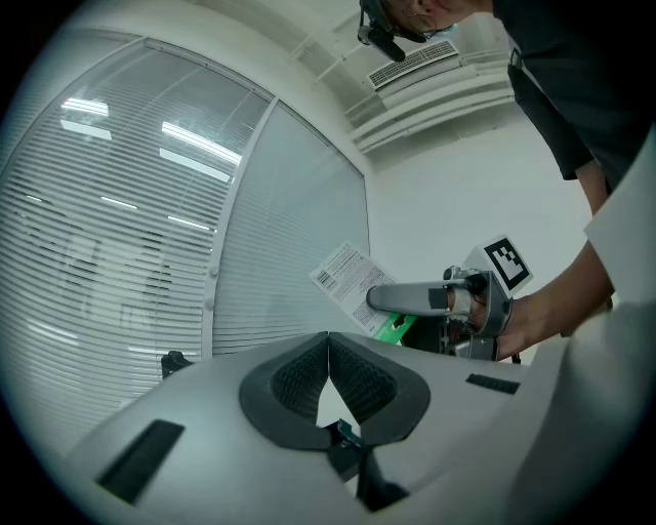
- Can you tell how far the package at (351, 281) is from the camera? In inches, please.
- around 6.8 inches
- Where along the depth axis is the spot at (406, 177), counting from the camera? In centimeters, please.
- around 149.1 centimeters
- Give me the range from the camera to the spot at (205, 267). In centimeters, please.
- around 44.7 centimeters
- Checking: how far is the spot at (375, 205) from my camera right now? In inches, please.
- around 64.6 inches
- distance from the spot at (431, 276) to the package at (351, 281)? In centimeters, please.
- around 126.8 centimeters
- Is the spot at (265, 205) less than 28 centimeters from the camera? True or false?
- false
